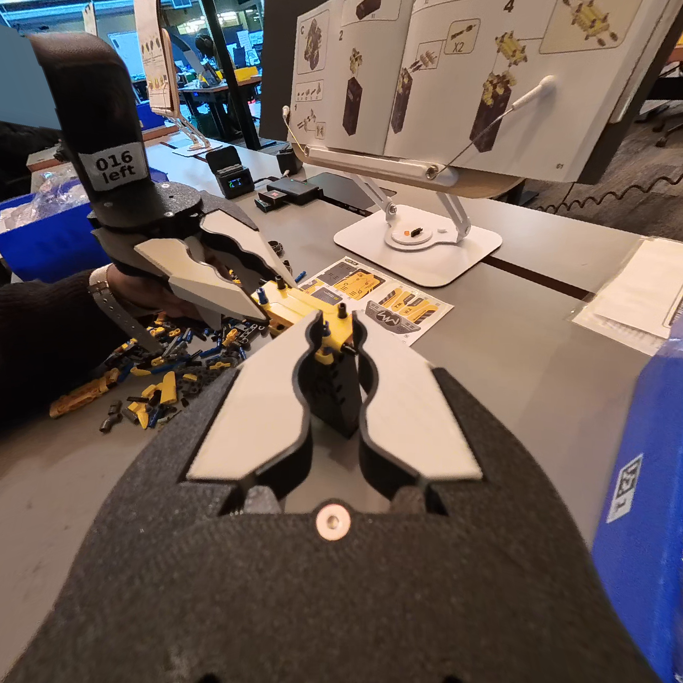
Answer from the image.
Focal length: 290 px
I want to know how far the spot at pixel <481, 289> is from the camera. 35.5 centimeters
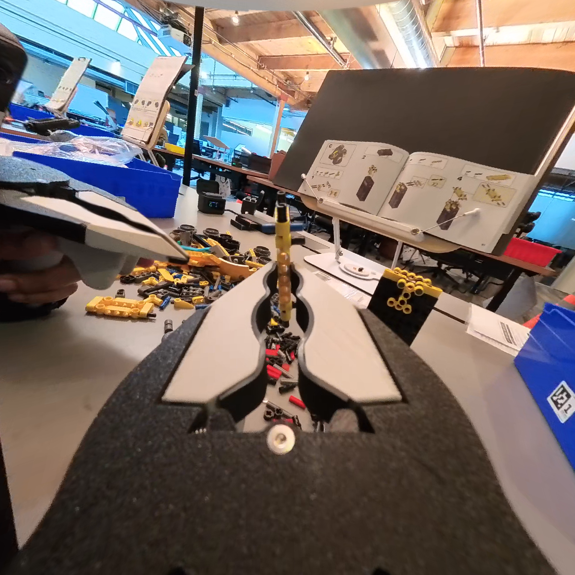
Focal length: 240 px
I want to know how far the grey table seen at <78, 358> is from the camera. 19.8 centimeters
